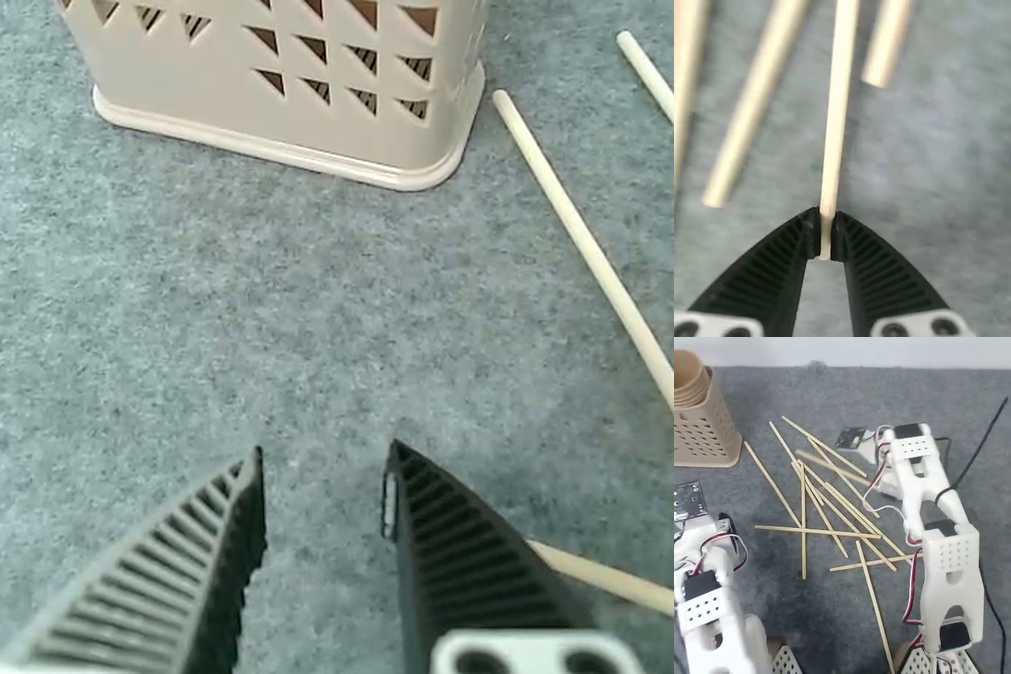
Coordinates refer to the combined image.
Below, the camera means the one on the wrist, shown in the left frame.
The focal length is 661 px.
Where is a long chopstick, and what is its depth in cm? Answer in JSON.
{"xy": [646, 354], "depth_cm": 19.8}
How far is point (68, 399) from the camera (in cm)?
21.0
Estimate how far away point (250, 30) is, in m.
0.200
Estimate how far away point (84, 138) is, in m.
0.253
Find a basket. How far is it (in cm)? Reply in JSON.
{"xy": [310, 88], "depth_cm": 21.4}
